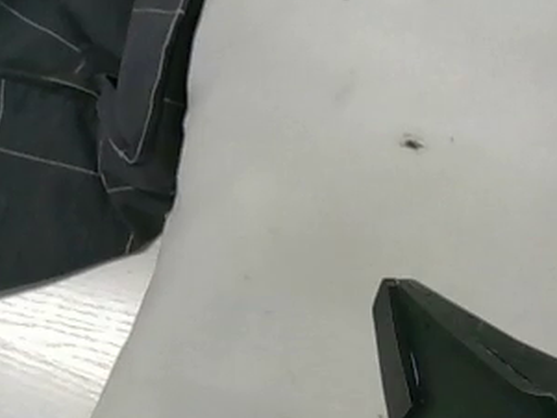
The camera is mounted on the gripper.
camera range to the spot at pixel column 45, row 319 (centimeters)	40.3
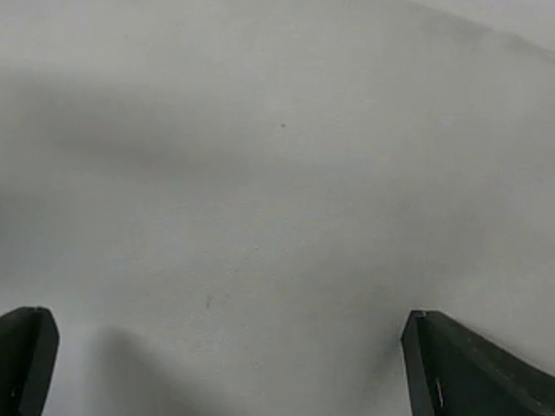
camera range to the spot at pixel column 359, row 411 (centimeters)	15.1
